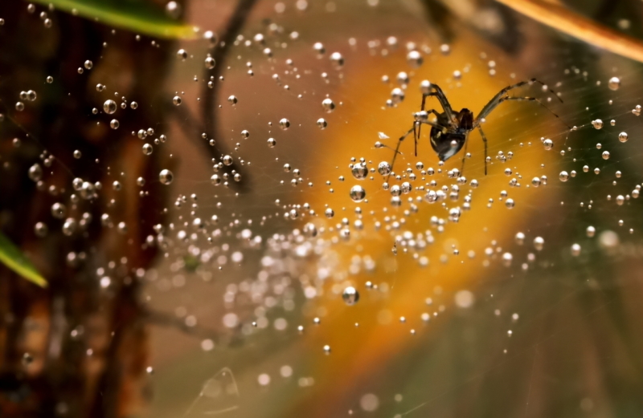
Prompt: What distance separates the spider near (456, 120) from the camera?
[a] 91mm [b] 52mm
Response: [b]

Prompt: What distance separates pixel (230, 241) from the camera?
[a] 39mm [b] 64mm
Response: [b]

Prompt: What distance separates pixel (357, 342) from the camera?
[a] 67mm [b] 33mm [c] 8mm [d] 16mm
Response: [a]

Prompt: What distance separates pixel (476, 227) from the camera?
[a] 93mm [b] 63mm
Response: [b]

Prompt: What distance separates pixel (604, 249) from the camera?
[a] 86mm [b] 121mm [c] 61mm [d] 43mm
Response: [c]

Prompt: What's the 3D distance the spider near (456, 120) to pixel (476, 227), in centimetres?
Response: 1.5cm

